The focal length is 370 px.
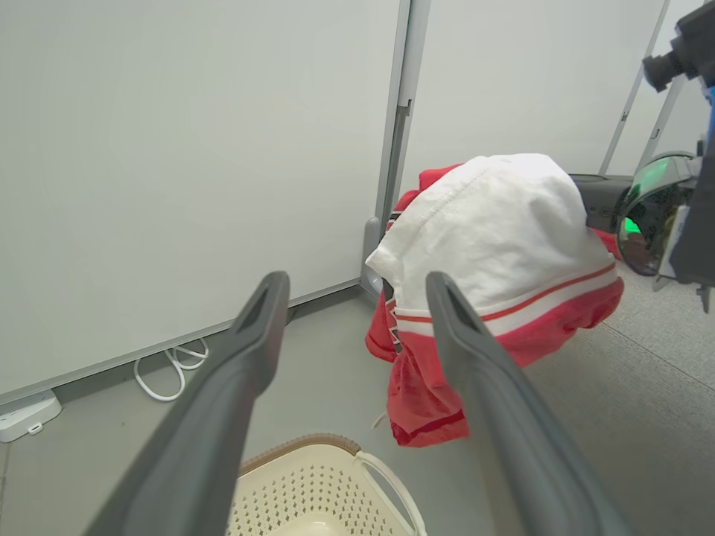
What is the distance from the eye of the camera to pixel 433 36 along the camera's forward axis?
0.703 meters

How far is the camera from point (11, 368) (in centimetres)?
55.1

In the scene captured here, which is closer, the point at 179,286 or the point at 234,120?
the point at 234,120

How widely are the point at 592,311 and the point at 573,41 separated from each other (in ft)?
3.599

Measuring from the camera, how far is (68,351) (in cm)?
59.2

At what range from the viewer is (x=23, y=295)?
0.518 metres

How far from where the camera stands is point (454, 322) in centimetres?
8.1

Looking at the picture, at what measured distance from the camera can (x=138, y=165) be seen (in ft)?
1.725

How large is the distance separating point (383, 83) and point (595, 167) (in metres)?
1.132

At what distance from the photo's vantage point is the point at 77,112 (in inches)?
17.97

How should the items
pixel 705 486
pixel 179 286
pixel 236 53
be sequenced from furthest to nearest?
pixel 179 286 → pixel 236 53 → pixel 705 486

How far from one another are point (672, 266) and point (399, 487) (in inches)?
14.17

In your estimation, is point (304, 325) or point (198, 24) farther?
point (304, 325)

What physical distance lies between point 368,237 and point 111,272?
51.2 cm

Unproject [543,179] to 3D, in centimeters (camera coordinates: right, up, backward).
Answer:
(9.5, 4.6, -18.0)

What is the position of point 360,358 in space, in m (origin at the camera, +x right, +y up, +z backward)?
(0.008, -0.197, -0.799)

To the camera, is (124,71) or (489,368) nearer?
(489,368)

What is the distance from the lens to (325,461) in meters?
0.469

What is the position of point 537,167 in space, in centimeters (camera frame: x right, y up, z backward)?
(9.6, 5.4, -18.8)

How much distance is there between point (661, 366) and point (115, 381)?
853mm

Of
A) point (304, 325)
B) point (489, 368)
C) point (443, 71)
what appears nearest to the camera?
point (489, 368)

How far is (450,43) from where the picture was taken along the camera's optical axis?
0.733 metres

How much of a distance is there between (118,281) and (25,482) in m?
0.319
